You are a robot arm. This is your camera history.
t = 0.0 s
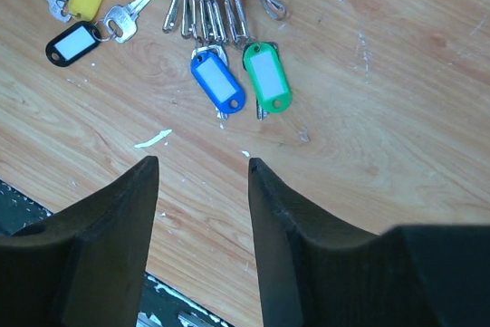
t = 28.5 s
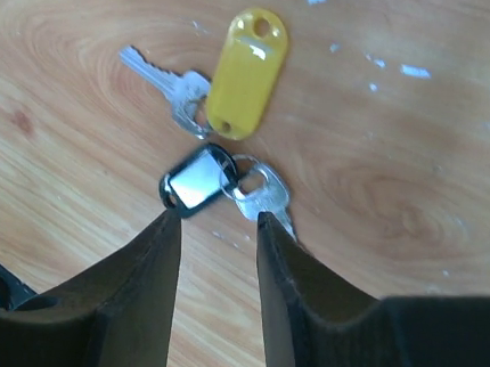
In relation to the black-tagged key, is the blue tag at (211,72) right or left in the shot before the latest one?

right

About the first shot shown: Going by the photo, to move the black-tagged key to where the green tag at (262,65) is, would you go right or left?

right

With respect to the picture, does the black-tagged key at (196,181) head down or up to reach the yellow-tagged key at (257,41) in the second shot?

up

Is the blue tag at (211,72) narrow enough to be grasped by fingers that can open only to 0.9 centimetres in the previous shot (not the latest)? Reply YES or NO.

NO

